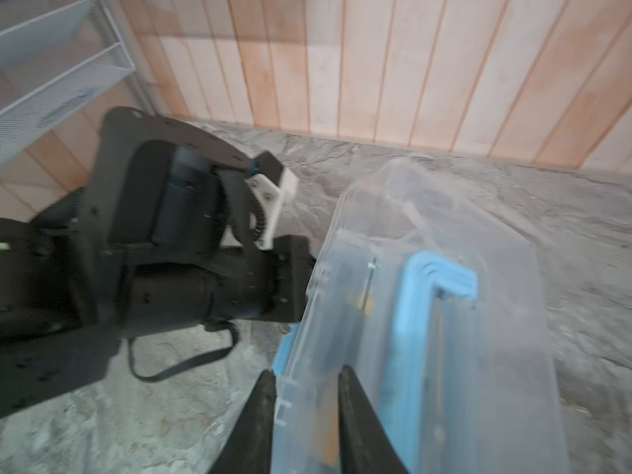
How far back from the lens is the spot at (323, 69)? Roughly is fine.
about 19 inches

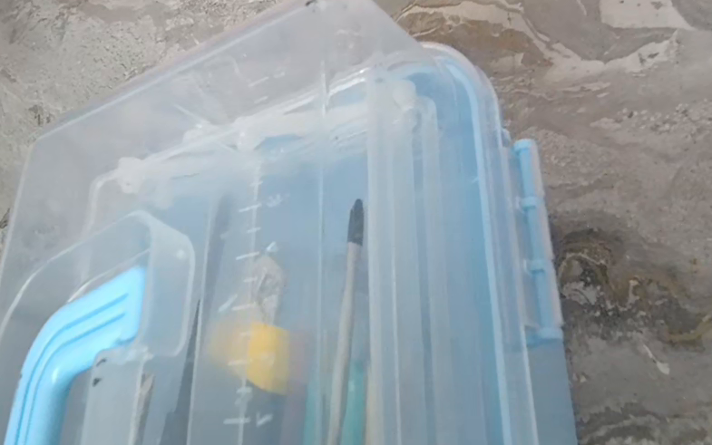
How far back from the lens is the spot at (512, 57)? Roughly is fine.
about 10 inches

